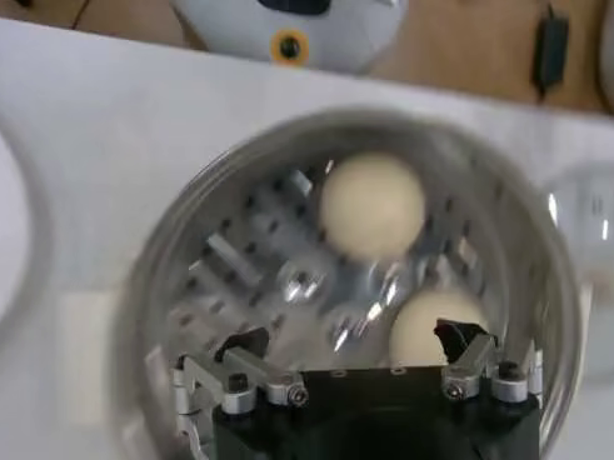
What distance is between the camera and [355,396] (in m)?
0.146

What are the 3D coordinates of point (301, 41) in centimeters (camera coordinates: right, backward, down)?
(-1.0, -92.6, -41.9)

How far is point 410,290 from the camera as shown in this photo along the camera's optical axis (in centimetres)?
32.3

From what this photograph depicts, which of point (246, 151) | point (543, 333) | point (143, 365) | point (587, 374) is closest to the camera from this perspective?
point (246, 151)

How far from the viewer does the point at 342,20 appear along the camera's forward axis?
0.939m

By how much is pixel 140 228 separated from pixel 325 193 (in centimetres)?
23.6

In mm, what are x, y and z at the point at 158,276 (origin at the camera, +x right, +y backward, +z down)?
(-95, -269, 30)

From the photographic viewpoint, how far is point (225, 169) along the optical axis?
0.813ft

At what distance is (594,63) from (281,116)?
1358mm

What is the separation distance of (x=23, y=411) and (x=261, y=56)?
0.776m

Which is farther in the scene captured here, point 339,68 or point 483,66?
point 483,66

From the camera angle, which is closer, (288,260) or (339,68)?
(288,260)

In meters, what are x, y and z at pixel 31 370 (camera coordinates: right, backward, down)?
(-0.281, -0.433, 0.144)

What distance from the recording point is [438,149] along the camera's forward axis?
28.6 centimetres

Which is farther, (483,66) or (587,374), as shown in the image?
(483,66)

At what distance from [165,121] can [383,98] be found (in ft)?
0.754

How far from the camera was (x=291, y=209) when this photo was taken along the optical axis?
0.301m

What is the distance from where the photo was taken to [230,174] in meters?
0.269

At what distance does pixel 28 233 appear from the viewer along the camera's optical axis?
1.298 feet

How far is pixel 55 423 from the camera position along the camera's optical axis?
0.443 metres

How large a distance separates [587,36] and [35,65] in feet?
5.021

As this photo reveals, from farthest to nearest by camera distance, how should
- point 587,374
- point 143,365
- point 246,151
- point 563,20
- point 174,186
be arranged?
point 563,20, point 587,374, point 174,186, point 143,365, point 246,151

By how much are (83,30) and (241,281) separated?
106.8 cm
